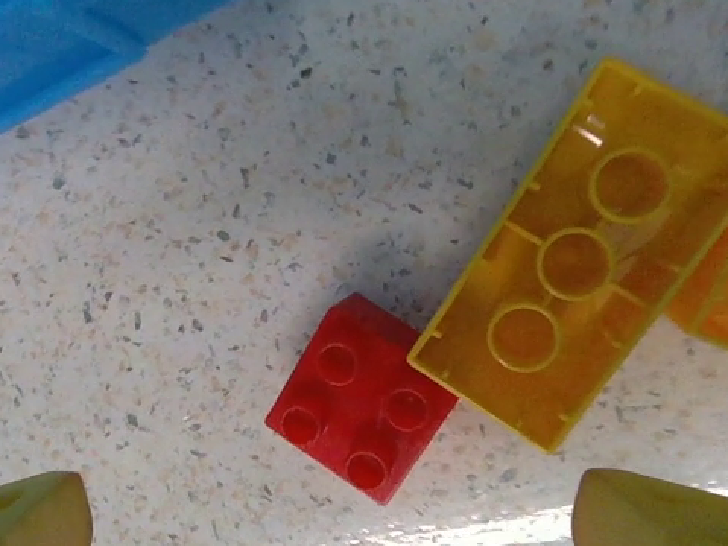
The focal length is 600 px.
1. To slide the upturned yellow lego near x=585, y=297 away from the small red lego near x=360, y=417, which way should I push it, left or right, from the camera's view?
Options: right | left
right
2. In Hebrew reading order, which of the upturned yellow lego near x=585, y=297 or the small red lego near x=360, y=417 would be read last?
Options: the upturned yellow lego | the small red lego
the small red lego
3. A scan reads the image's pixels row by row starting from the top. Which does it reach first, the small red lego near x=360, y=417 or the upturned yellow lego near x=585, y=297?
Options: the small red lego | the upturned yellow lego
the upturned yellow lego
